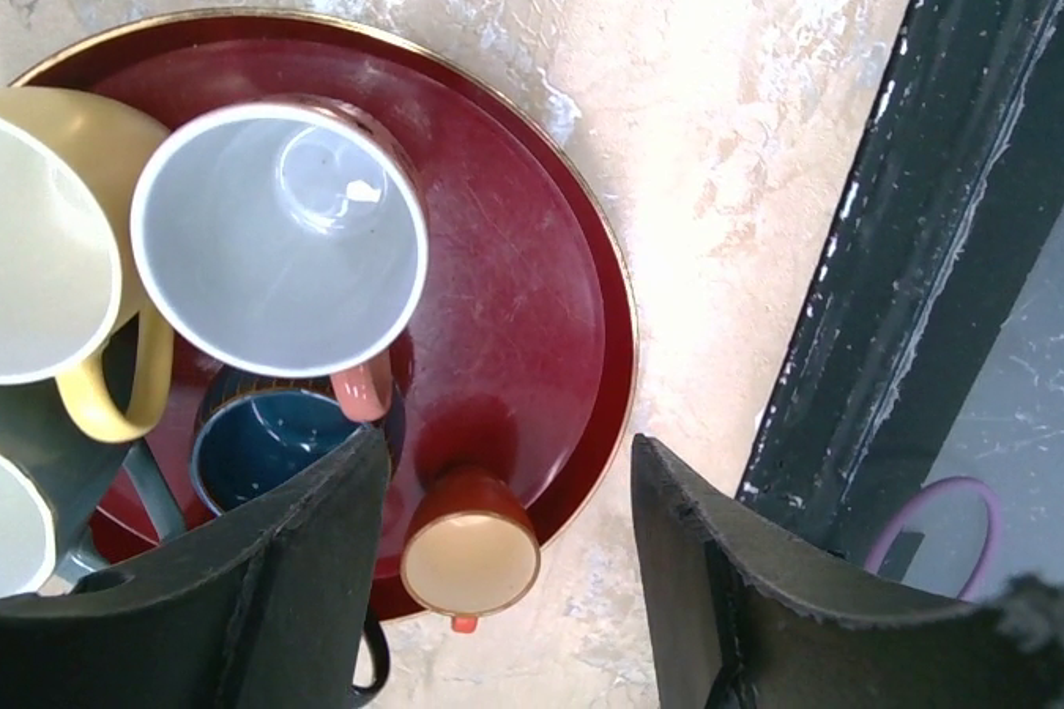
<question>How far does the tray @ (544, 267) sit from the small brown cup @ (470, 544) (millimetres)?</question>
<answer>About 131 mm.</answer>
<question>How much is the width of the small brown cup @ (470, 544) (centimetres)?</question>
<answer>6.6 cm, roughly.</answer>
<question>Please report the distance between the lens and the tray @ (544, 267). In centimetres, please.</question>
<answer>Somewhere near 31.3 cm.</answer>
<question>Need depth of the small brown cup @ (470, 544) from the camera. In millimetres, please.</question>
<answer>It's roughly 308 mm from the lens.</answer>
